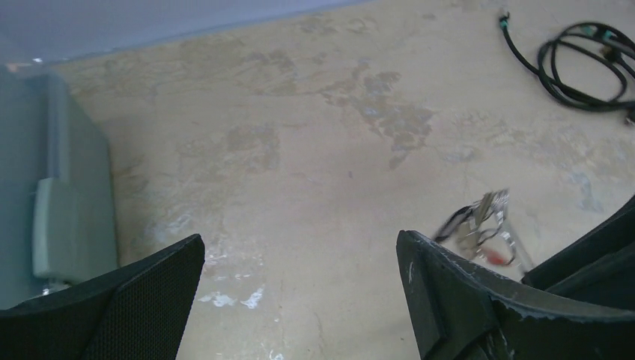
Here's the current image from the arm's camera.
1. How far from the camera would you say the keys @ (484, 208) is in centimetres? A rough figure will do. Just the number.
40
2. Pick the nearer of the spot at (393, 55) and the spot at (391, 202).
spot at (391, 202)
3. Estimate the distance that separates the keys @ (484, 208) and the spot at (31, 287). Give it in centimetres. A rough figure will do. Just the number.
45
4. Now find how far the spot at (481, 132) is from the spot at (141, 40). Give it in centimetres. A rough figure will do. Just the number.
58
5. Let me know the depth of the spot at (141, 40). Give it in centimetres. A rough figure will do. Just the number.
56
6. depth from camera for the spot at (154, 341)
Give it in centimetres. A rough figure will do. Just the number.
9
